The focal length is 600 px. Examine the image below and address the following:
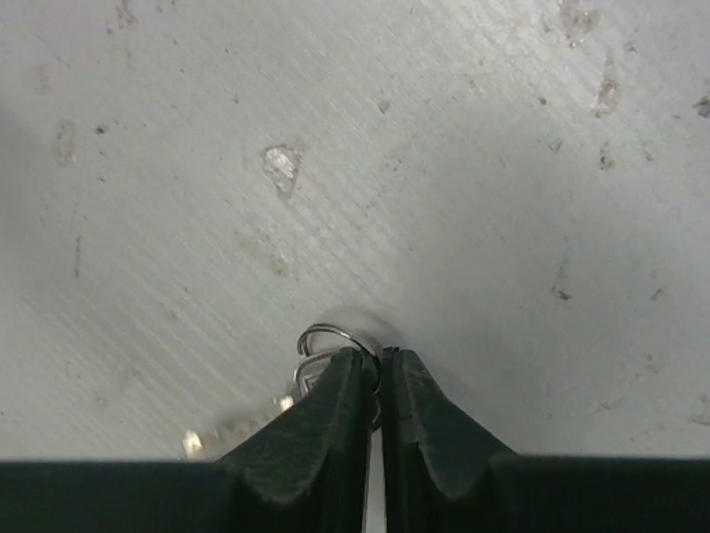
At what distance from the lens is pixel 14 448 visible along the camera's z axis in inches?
7.24

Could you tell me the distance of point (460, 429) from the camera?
0.297 ft

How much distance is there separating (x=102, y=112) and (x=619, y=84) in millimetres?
124

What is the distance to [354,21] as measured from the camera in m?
0.137

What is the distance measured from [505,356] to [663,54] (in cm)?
7.5

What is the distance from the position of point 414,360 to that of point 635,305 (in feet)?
0.176

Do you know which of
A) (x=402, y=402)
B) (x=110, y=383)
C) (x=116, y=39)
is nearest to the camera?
(x=402, y=402)

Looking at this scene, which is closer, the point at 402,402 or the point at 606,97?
the point at 402,402

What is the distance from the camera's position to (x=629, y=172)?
0.130 meters

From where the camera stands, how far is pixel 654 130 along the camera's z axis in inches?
4.99

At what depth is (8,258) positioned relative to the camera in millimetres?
170

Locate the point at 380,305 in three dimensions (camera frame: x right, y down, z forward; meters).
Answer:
(0.007, 0.010, 0.149)

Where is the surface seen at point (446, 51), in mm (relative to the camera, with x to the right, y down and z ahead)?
(21, -48, 133)

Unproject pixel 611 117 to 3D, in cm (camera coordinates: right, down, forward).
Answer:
(5.6, -3.2, 12.8)

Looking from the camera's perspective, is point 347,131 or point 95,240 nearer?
point 347,131

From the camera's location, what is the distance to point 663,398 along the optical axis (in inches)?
5.42

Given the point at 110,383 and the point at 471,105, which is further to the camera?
the point at 110,383

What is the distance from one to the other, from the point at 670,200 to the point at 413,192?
58 mm

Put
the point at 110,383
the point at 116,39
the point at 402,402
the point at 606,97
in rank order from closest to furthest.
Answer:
the point at 402,402
the point at 606,97
the point at 116,39
the point at 110,383

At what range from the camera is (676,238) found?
0.130 metres

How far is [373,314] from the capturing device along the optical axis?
149 mm

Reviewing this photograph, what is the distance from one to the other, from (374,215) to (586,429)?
0.074 meters

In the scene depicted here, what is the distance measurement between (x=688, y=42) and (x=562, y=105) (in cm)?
2.8
